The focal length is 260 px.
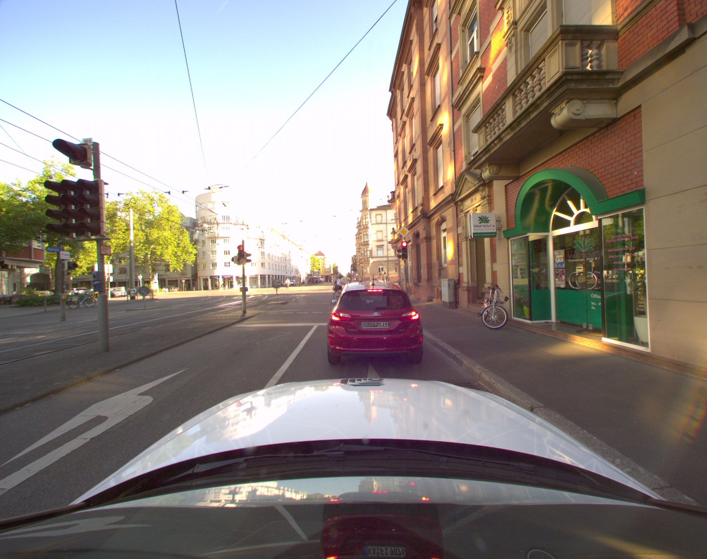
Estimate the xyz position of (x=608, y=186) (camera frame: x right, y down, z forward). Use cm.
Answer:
(434, -155, 458)

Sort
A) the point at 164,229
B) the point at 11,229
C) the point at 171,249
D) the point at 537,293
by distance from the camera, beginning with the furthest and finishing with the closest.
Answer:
the point at 164,229
the point at 171,249
the point at 11,229
the point at 537,293

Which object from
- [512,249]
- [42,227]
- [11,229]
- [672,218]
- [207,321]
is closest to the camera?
[672,218]

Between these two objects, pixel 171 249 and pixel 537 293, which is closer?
pixel 537 293

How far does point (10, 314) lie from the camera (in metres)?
16.7

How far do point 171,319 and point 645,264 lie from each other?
13709 millimetres

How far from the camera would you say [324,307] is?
47.1 ft

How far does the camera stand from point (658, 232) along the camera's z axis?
12.6ft

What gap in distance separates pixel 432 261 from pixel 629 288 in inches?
401

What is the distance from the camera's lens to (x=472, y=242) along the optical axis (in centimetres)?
1016

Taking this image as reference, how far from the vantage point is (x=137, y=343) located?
625 cm

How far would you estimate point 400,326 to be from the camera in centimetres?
434

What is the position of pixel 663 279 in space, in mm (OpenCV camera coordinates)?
(4371, 27, 3788)

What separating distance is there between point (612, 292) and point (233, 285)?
67629mm

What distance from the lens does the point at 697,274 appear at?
135 inches

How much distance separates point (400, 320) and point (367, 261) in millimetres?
58479

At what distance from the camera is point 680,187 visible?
11.7ft

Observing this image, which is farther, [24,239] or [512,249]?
[24,239]

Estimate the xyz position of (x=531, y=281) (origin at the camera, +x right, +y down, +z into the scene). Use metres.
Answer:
(4.50, 0.09, 6.88)

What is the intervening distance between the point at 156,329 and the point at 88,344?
1.92 metres

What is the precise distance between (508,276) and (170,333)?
31.7ft

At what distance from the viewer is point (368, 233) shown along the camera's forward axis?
62.5 meters
